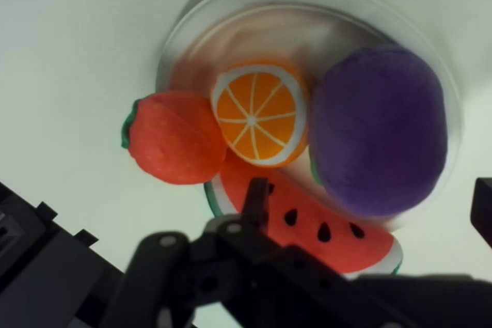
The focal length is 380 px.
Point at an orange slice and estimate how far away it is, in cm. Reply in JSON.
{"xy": [252, 111], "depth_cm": 18.5}
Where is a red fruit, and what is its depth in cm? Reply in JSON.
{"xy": [177, 137], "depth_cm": 18.8}
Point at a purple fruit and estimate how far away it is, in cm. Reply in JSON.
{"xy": [379, 132], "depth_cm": 15.9}
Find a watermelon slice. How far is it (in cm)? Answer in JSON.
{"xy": [319, 235], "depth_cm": 22.4}
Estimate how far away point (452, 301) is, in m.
0.09
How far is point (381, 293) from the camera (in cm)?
8.9
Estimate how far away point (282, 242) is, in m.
0.22
